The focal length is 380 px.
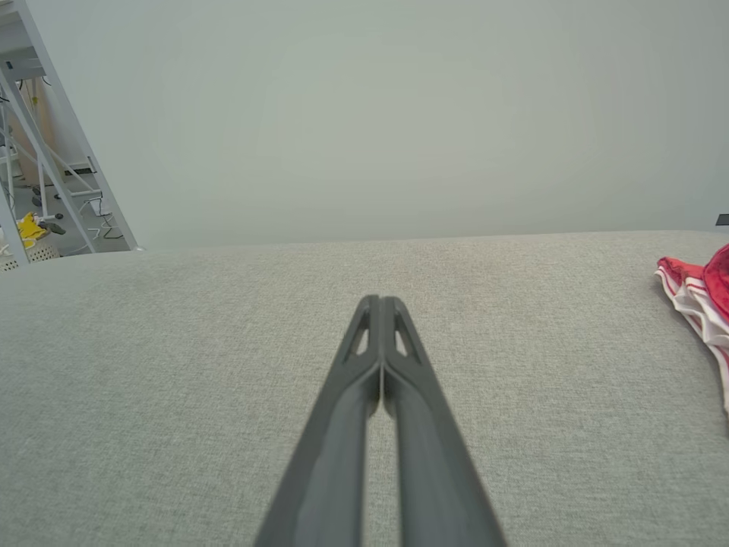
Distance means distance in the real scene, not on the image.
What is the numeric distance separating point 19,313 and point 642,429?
1.940ft

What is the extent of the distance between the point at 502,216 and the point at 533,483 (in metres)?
0.525

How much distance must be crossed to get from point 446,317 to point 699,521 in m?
0.188

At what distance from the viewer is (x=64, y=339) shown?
0.354m

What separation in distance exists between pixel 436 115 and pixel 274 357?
0.466 meters

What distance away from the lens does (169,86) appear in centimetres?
64.5

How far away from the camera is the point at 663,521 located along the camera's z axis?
0.561 ft

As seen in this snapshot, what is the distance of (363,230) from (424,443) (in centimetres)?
66.8

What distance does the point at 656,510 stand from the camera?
17.5 centimetres

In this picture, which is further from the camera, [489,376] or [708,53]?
[708,53]

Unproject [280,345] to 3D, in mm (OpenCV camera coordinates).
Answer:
(-69, 59, 305)

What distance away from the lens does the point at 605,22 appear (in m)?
0.479

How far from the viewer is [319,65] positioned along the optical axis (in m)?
0.579

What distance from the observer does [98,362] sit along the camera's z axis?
1.043 ft

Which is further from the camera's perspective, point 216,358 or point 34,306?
point 34,306

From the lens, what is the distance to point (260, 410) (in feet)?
0.830

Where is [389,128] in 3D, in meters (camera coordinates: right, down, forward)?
(0.040, -0.238, 0.609)

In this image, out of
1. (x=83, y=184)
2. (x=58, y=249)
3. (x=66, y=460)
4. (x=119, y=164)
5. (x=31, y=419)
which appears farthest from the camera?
(x=83, y=184)

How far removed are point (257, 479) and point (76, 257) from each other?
544 millimetres

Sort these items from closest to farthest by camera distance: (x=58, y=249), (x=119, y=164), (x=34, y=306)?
1. (x=34, y=306)
2. (x=119, y=164)
3. (x=58, y=249)

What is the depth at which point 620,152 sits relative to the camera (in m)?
0.560

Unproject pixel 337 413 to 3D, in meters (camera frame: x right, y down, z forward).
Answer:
(-0.005, 0.025, 0.067)

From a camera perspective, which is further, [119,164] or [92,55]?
[119,164]
